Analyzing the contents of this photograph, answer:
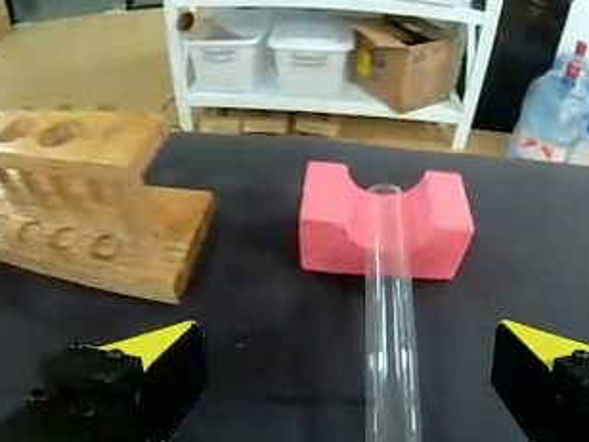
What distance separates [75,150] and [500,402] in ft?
0.668

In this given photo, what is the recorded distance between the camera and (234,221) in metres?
0.231

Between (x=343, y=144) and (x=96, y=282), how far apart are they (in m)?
0.186

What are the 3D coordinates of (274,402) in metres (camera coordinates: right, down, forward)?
(-0.011, 0.076, 0.158)

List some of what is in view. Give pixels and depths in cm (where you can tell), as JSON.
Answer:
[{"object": "tube", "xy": [391, 410]}, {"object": "pink block", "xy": [438, 238], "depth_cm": 18.0}]

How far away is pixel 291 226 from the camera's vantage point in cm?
22.8

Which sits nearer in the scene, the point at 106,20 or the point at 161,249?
the point at 161,249

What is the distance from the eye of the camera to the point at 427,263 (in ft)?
0.627

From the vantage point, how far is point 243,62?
1.397 m

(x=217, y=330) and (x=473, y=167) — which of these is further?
(x=473, y=167)

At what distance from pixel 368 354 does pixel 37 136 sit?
0.173 m

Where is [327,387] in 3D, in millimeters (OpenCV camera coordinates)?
(12, 71, 163)

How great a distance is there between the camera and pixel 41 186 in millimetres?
221

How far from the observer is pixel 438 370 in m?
0.165

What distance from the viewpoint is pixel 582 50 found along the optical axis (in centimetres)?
132.0

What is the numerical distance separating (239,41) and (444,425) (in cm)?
142.0

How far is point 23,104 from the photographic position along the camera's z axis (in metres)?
1.913

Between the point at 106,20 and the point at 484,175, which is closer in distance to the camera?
the point at 484,175
